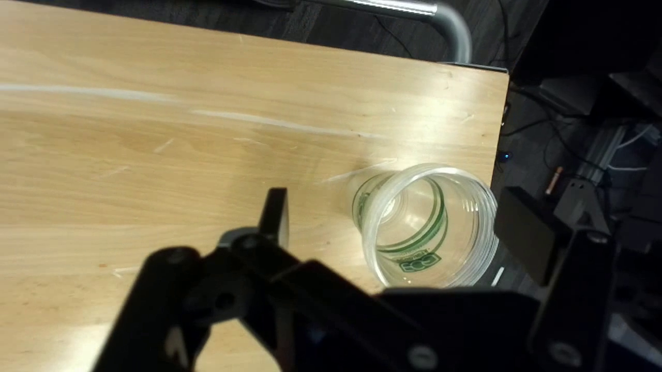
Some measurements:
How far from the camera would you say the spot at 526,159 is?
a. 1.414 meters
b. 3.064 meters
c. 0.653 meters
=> a
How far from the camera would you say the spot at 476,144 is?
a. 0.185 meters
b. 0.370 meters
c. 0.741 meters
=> b
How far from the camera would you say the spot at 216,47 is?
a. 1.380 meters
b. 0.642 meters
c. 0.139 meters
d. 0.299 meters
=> d
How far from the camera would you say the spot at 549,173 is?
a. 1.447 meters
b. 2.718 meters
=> a
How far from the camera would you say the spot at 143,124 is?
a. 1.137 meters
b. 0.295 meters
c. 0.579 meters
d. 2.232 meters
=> b
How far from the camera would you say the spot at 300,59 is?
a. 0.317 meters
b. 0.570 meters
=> a
